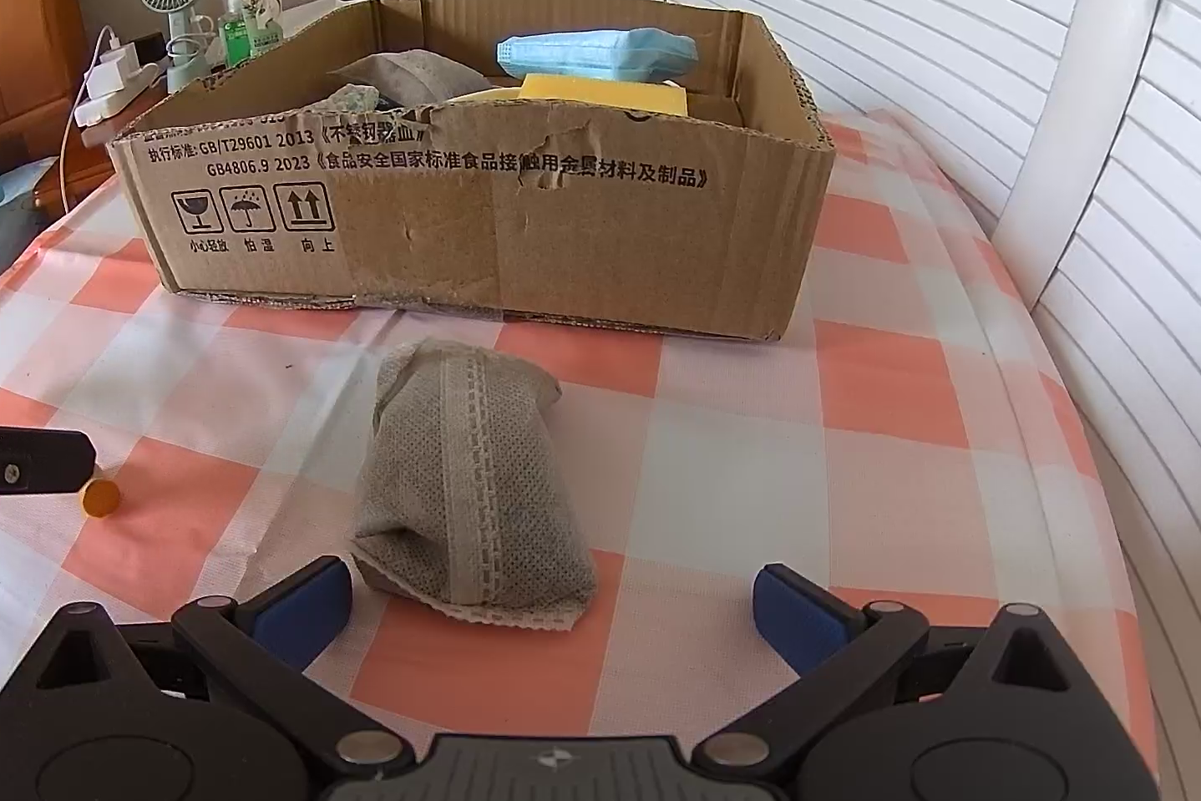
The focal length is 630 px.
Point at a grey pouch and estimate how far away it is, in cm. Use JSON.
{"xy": [471, 484], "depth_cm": 14.3}
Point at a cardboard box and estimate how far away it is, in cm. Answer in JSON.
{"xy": [491, 218], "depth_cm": 18.3}
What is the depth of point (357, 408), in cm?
19.0
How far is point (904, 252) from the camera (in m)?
0.26
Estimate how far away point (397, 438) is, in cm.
15.3
